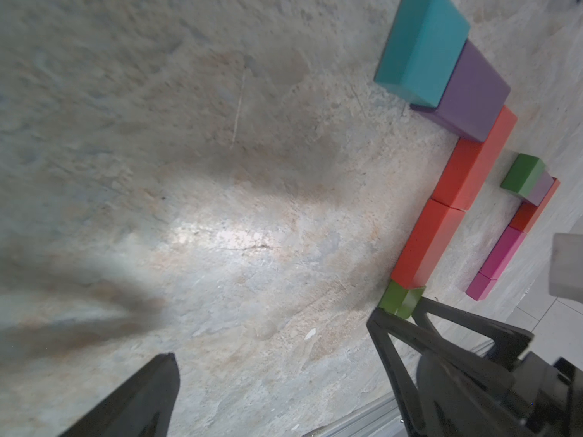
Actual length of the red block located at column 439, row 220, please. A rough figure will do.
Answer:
It's about 0.06 m long.
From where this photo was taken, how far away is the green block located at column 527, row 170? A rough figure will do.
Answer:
0.22 m or so.
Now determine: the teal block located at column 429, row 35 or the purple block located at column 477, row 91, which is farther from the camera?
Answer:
Farther: the purple block
